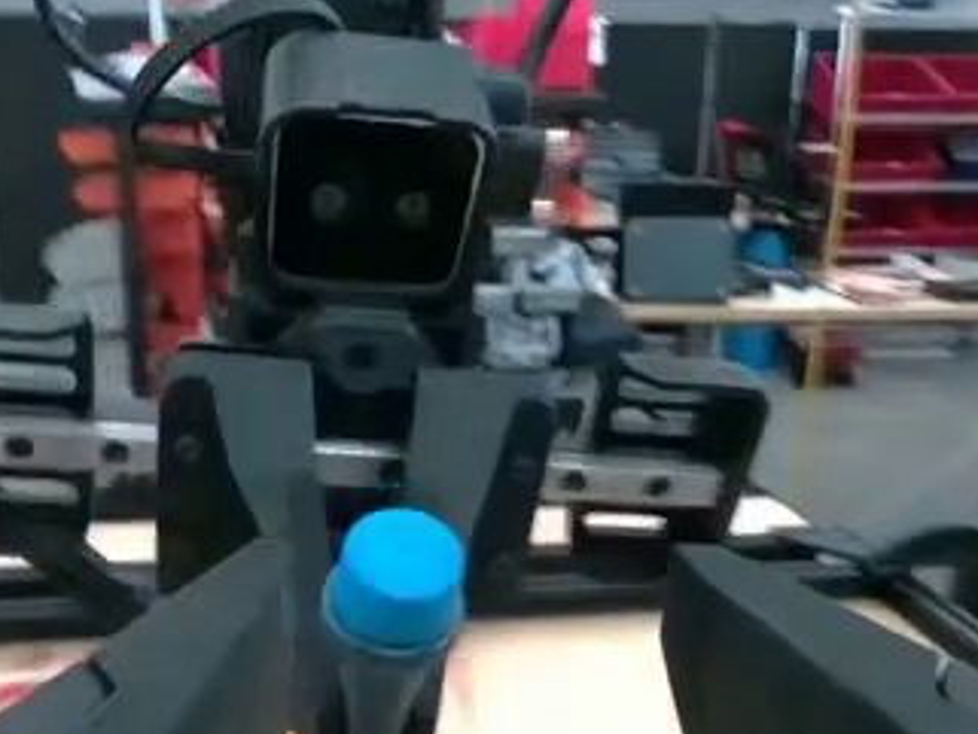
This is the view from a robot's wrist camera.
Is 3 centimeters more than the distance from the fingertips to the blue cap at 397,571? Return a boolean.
true
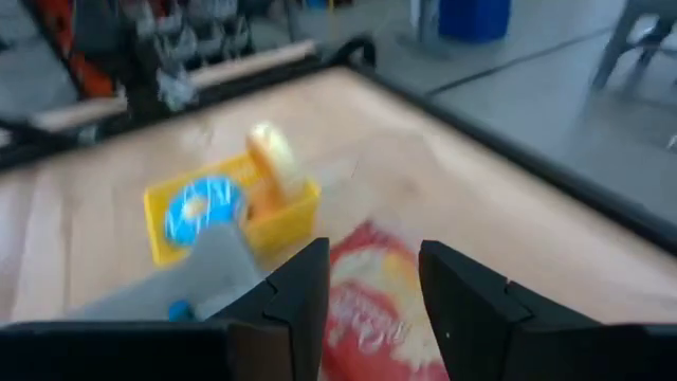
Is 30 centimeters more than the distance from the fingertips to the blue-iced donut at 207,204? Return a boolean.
true
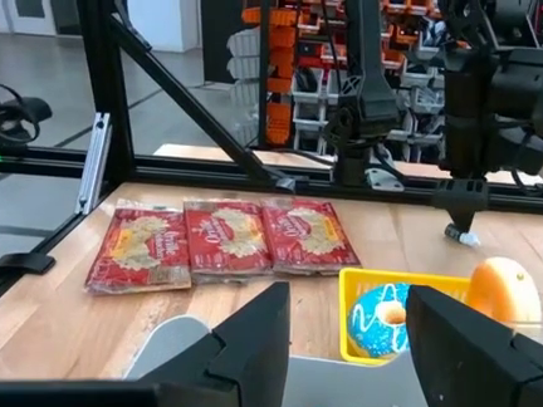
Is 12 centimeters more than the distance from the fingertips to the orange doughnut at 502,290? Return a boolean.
false
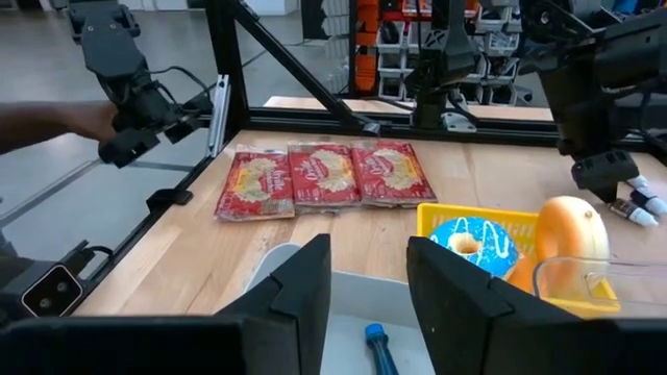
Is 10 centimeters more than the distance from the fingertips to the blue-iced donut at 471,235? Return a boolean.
false
